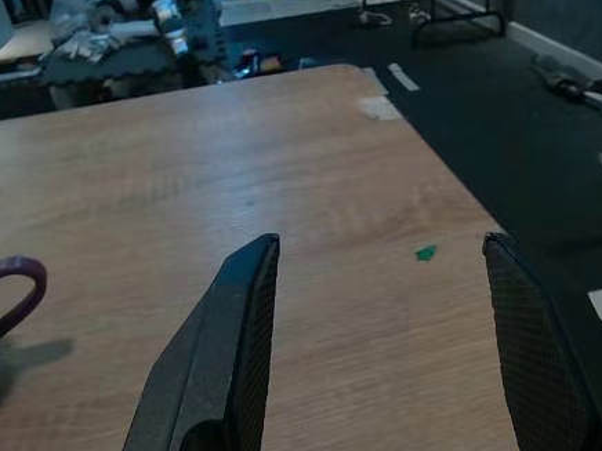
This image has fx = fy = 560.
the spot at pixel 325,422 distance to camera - 0.238 metres
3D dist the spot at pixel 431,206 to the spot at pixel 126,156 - 0.262 metres
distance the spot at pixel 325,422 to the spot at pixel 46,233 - 0.250 metres
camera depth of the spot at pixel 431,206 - 0.359 metres
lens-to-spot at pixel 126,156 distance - 0.475 metres
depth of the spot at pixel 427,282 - 0.302 metres
